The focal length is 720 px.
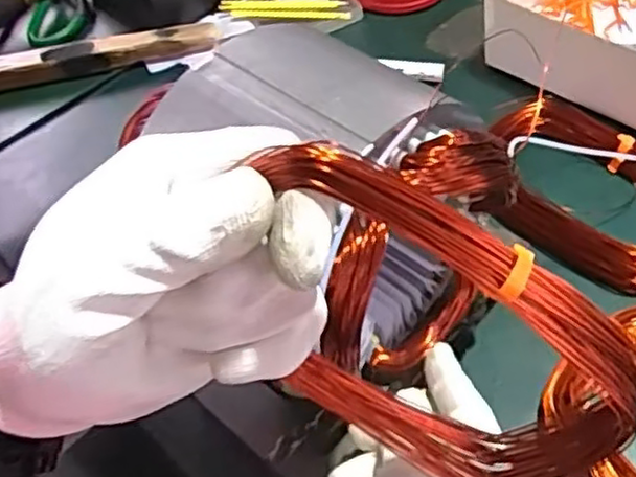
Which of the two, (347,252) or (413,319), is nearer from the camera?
(347,252)

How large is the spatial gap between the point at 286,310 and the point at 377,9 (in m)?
0.505

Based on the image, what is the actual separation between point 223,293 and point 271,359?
36 mm

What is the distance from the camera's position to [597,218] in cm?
48.2

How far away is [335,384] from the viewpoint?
0.898 ft

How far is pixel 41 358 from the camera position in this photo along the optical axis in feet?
0.761

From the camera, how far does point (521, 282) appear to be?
21.9 cm

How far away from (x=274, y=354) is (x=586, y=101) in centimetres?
39.3

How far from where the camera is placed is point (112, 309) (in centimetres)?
22.5

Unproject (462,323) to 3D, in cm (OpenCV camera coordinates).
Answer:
(8.6, 5.0, 42.4)

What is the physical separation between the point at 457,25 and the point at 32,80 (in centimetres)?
38.4

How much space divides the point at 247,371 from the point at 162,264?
0.178ft

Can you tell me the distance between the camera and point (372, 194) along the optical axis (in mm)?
211

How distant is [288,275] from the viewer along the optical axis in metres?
0.210

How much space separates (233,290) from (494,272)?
7.9 centimetres

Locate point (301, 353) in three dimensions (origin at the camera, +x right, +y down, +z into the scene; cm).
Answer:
(-0.4, 3.8, 25.8)

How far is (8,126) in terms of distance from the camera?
0.664 m

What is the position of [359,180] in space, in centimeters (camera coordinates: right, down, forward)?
(1.2, -1.7, 20.9)

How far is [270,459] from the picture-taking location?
412 millimetres
